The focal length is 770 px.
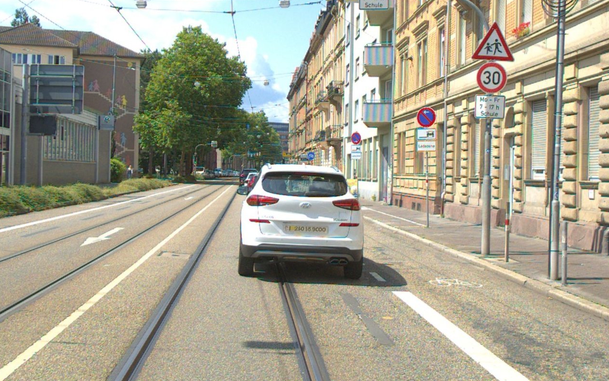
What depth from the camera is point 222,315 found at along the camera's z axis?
841 cm

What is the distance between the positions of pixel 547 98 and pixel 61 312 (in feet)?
47.9

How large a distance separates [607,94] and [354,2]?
548 centimetres

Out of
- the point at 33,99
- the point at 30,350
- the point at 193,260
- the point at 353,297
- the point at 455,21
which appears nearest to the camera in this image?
the point at 30,350

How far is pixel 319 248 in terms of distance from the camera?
1055cm

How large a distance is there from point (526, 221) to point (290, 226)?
11.4 metres

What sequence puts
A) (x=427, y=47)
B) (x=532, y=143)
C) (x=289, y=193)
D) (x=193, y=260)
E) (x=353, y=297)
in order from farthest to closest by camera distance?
(x=427, y=47), (x=532, y=143), (x=193, y=260), (x=289, y=193), (x=353, y=297)

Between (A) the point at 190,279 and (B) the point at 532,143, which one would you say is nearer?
(A) the point at 190,279

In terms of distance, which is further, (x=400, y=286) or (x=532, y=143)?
(x=532, y=143)

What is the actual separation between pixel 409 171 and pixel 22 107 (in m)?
22.0

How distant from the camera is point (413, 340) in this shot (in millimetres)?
7604

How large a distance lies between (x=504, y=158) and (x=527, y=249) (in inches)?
252

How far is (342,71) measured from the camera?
60894 mm

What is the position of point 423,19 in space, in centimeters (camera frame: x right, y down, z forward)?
(503, -689, 3284)

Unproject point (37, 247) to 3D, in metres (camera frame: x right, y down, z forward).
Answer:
(-5.12, 1.05, 14.74)

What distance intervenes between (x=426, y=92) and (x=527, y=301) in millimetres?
22411

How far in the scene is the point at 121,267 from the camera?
1214cm

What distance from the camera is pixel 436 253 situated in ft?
54.3

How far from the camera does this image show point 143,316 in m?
8.28

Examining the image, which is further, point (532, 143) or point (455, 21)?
point (455, 21)

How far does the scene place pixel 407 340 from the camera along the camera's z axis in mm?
7556

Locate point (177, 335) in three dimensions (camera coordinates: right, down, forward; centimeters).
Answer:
(-122, 132, 740)

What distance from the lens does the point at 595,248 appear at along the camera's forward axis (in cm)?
1631
